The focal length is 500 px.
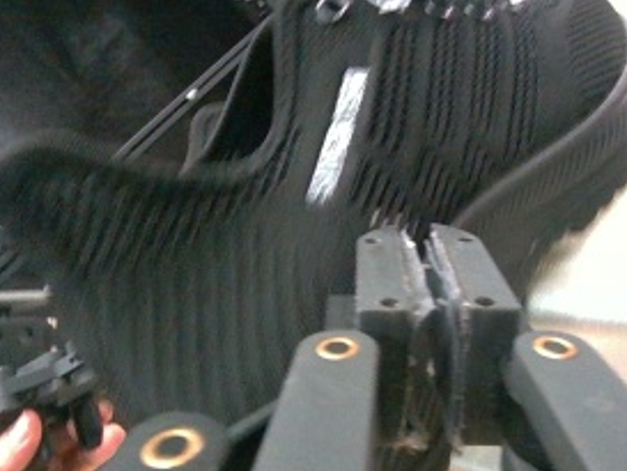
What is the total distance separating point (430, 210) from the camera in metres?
0.152

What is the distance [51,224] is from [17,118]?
116.7 cm

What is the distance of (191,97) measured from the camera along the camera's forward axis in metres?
1.288

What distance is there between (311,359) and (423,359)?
23 millimetres

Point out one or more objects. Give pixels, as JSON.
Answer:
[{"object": "shoe", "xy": [437, 90]}]

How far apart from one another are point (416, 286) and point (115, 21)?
52.99 inches

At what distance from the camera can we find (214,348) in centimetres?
12.4

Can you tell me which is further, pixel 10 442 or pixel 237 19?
pixel 237 19

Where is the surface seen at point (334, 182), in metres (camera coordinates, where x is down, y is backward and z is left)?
(-0.014, -0.138, -0.006)

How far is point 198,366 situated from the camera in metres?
0.123

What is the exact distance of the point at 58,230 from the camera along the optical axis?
11.7 cm

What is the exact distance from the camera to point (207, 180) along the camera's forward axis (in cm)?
13.3

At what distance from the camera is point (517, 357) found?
2.57 inches

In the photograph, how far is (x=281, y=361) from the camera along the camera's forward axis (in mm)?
123

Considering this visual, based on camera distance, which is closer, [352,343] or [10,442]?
[352,343]

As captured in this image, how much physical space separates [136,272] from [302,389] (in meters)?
0.074

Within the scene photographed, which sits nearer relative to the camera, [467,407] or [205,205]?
[467,407]

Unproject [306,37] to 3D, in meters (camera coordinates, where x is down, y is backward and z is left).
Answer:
(-0.060, -0.154, 0.002)
